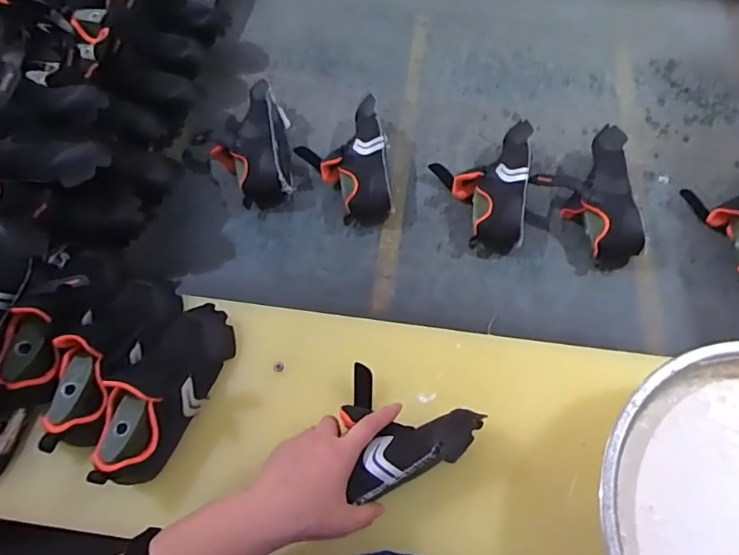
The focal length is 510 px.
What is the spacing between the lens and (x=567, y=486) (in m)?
0.52

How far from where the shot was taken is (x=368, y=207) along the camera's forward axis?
711 mm

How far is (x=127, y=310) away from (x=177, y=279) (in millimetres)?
108

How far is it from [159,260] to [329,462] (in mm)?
399

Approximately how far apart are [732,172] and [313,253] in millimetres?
639

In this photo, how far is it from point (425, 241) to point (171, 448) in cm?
40.6

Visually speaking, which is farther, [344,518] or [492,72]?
[492,72]

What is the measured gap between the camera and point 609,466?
0.45 metres

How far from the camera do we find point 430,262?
2.328 ft

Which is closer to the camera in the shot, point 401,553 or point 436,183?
point 401,553

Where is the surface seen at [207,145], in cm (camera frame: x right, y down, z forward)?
(-23.6, -19.3, 77.1)

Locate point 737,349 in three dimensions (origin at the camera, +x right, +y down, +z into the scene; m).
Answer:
(0.363, 0.071, 0.483)

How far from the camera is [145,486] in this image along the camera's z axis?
55.8cm

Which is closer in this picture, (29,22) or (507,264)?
(507,264)

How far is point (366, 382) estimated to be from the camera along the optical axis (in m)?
0.57

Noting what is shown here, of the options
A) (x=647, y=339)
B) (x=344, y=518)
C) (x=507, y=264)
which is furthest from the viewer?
(x=507, y=264)

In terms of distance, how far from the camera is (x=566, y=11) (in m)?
0.90

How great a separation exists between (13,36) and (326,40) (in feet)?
1.53

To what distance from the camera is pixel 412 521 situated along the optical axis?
515 mm

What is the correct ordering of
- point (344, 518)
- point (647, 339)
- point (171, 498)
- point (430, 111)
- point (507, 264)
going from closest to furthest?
point (344, 518) → point (171, 498) → point (647, 339) → point (507, 264) → point (430, 111)

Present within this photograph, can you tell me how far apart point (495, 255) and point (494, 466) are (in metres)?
0.29

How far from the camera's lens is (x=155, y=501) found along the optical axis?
564 mm

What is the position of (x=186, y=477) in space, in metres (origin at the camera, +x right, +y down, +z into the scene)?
(-0.194, 0.214, 0.565)
